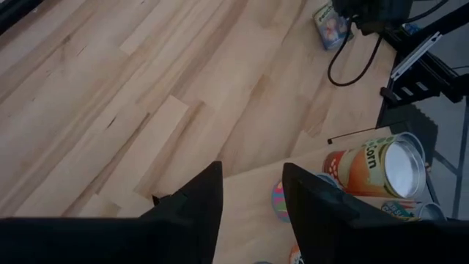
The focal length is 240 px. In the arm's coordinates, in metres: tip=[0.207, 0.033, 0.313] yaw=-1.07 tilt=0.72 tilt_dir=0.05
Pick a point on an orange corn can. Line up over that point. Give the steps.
Orange corn can: pixel (377, 168)
Where the gripper would land: (174, 196)
Error right in the picture ~ 0.203 m
Error up in the picture ~ 0.027 m
Picture right, in the arm's axes = (cos(yaw), sin(yaw)) = (cos(-1.07), sin(-1.07)) = (0.480, -0.877)
Picture up, in the arm's axes = (-sin(yaw), cos(yaw)) = (0.877, 0.480)
Move = error right * picture right + error up * picture up = 0.203 * (0.480, -0.877) + 0.027 * (0.877, 0.480) = (0.121, -0.165) m
Goal = tip + move = (0.207, 0.033) + (0.121, -0.165) = (0.328, -0.132) m
Distance to move = sqrt(0.121**2 + (-0.165)**2) = 0.205 m
Already lined up (within 0.02 m)? 0.205 >= 0.02, so no
